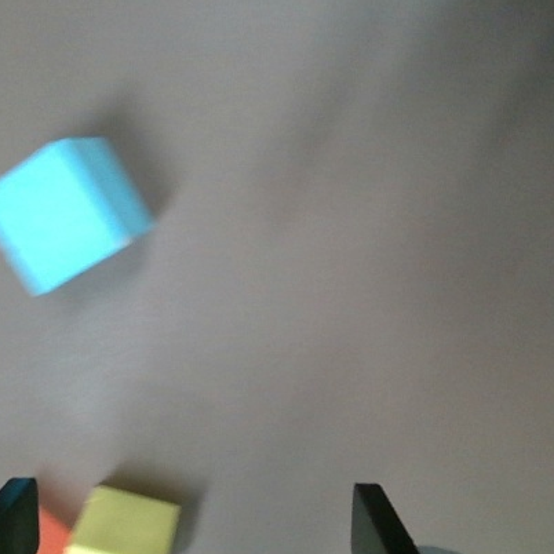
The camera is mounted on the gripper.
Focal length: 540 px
distance from fingertips to the light blue foam cube - 175 millimeters.
